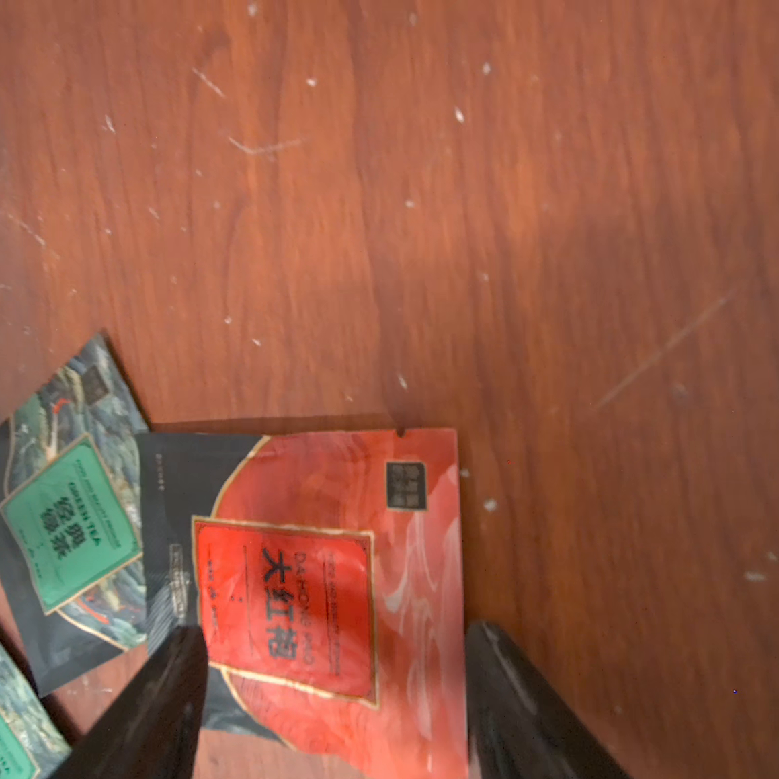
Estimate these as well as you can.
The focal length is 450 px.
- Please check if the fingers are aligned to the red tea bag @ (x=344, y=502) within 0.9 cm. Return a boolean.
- false
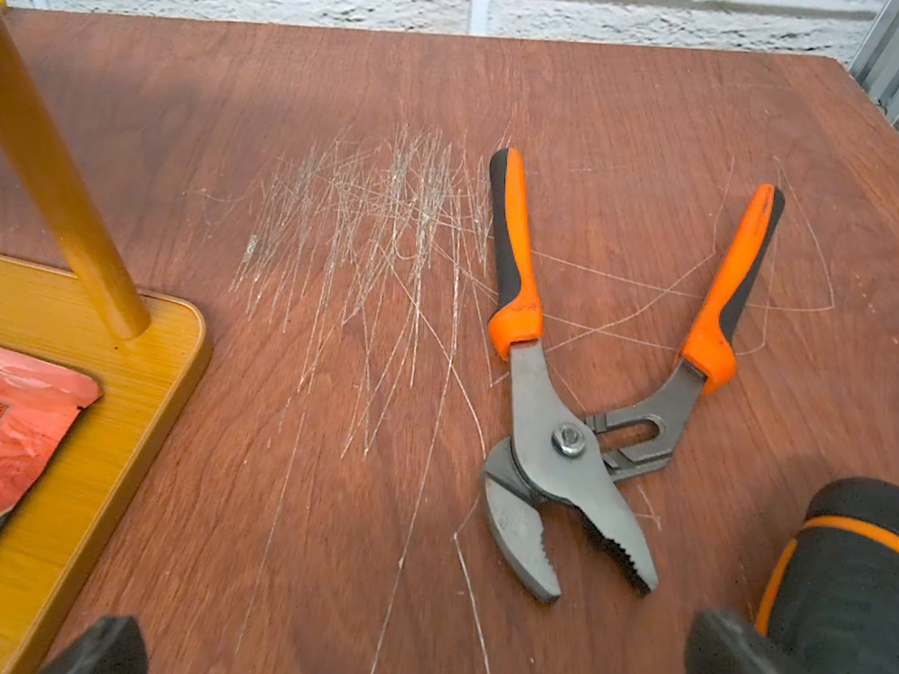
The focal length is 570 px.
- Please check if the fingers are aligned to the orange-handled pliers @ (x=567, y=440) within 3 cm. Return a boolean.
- false
